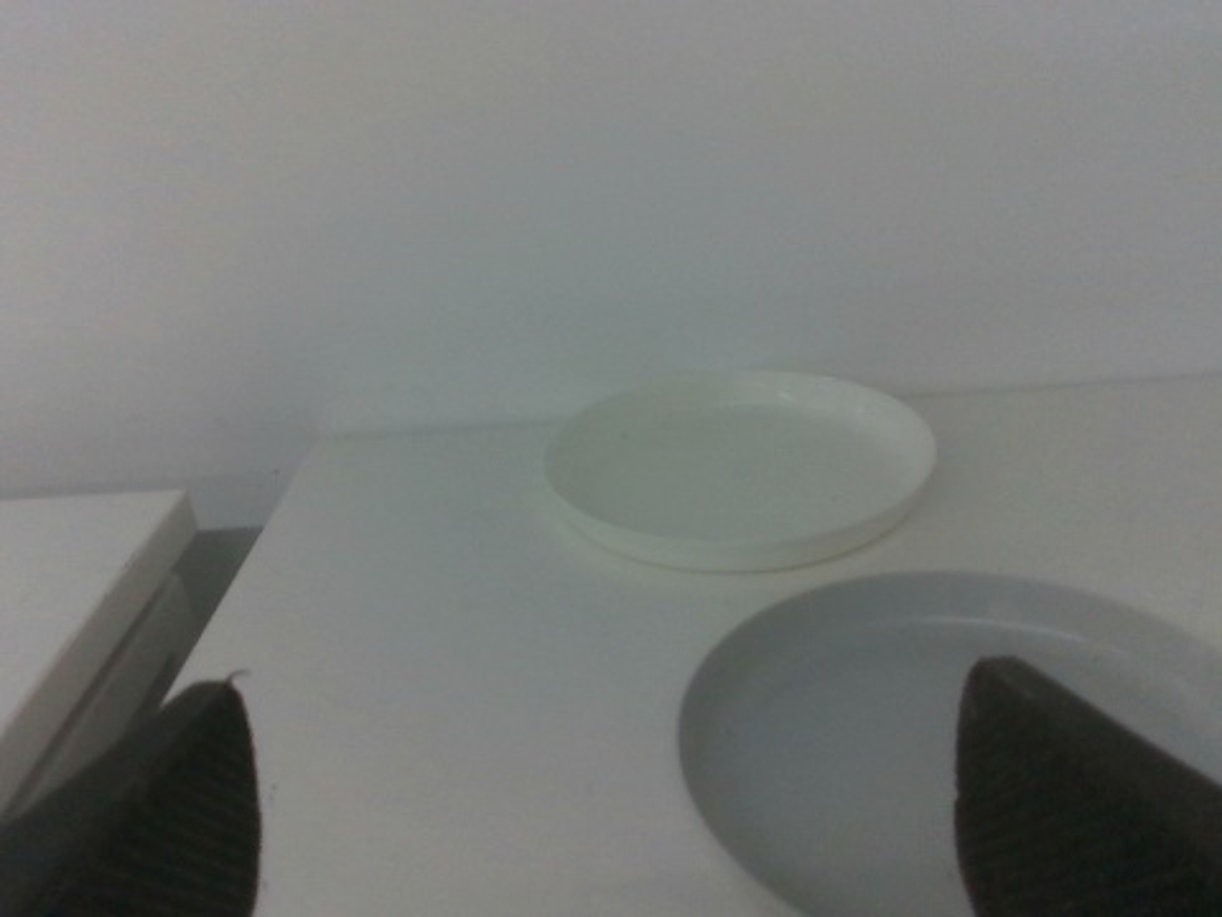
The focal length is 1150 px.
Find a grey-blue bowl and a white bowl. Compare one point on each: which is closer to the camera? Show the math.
Grey-blue bowl: at (902, 727), depth ≈ 39.9 cm
White bowl: at (742, 464), depth ≈ 59.4 cm
Depths: 39.9 < 59.4
Answer: grey-blue bowl
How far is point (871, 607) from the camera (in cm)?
46.4
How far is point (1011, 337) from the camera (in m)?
0.63
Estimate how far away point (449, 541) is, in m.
0.55
